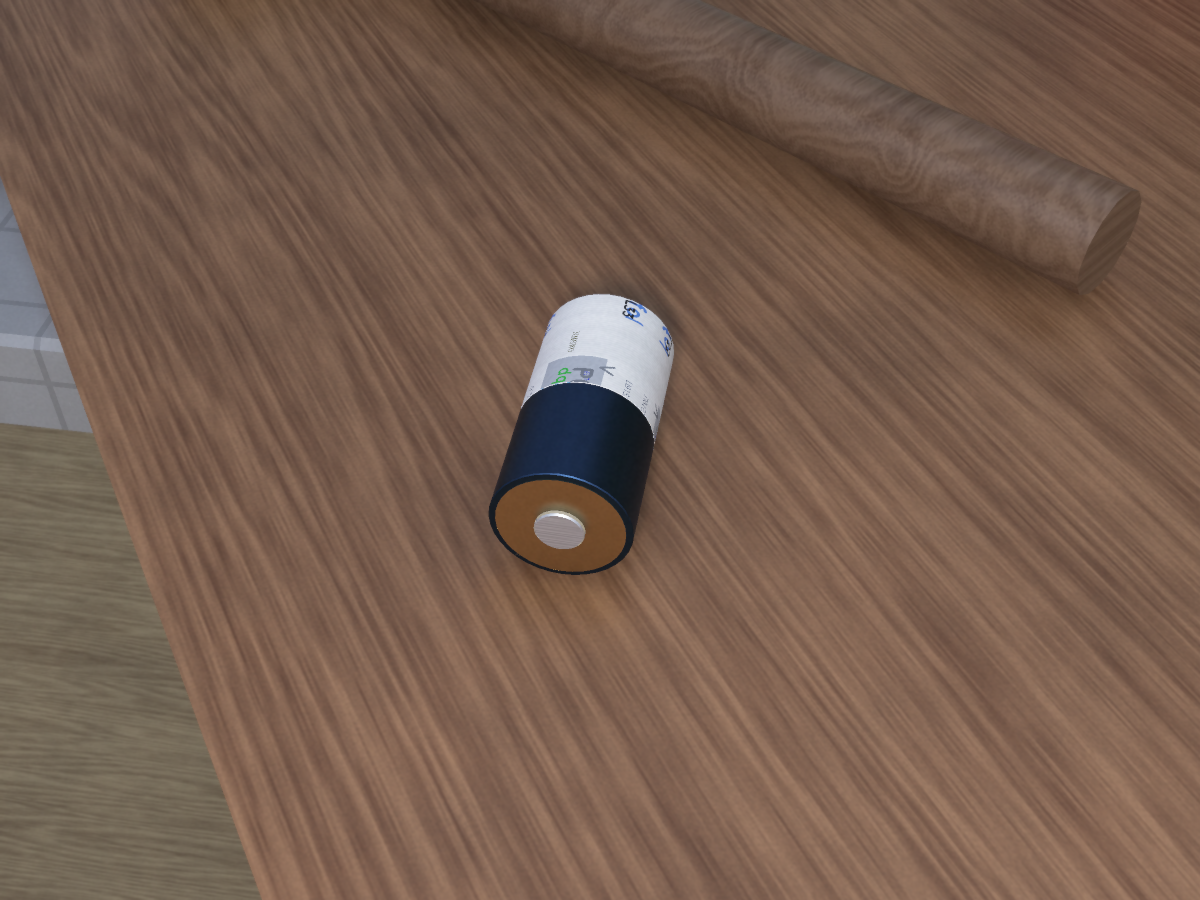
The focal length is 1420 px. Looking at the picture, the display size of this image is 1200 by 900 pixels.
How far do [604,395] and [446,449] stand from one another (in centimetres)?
4.2

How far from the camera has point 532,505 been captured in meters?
0.25

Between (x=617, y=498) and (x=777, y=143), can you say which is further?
(x=777, y=143)

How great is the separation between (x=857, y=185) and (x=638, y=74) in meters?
0.07

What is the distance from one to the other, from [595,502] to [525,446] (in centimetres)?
1.7

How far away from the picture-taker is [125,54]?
390mm

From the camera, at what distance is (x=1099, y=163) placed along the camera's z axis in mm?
354

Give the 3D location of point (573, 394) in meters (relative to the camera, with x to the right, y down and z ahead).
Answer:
(-0.005, -0.010, 0.254)

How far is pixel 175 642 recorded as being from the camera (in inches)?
9.70

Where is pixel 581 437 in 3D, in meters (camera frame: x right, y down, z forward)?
(-0.003, -0.002, 0.246)

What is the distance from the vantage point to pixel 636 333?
268mm

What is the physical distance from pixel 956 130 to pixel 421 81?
14.5cm

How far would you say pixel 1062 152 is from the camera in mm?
357

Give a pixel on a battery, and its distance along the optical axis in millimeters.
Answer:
(584, 437), 246 millimeters

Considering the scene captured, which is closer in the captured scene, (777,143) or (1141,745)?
(1141,745)

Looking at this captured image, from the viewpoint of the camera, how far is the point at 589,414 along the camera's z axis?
250mm

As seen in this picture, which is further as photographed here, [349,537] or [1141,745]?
[349,537]

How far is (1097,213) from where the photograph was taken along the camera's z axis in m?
0.30
